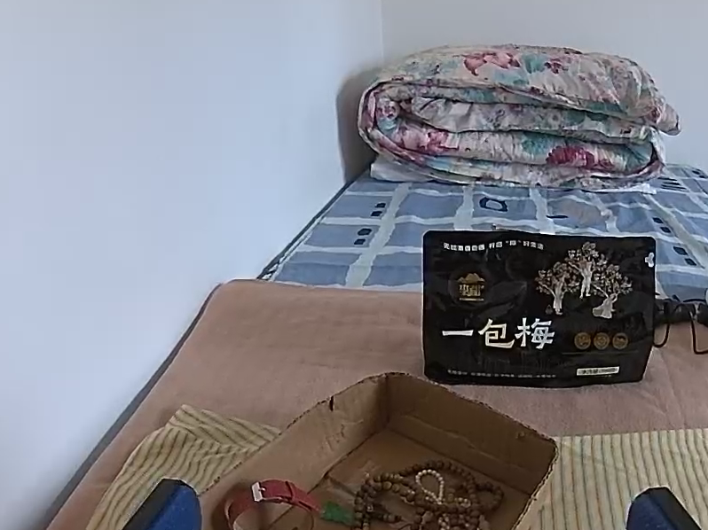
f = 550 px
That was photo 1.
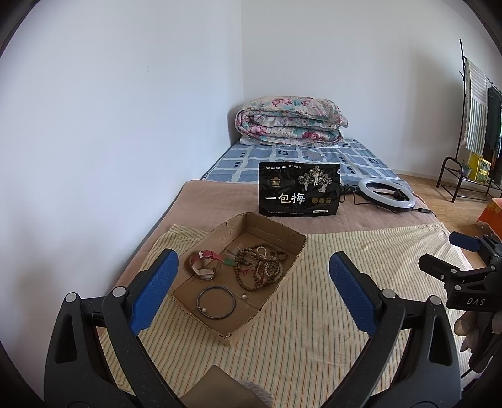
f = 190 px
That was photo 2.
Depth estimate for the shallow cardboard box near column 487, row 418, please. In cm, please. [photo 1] 41.0 cm
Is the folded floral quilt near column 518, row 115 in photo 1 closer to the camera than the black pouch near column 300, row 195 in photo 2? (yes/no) no
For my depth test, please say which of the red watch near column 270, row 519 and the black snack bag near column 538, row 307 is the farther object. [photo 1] the black snack bag
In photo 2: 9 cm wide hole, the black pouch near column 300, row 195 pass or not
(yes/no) no
